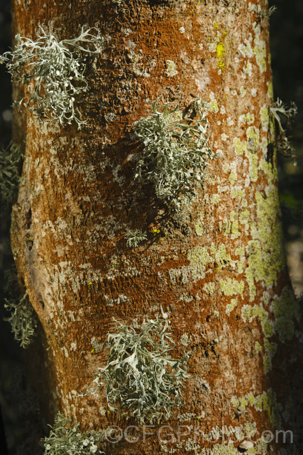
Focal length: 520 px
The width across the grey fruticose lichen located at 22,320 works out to 21 millimeters.
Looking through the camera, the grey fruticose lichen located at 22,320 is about 336 millimeters away.
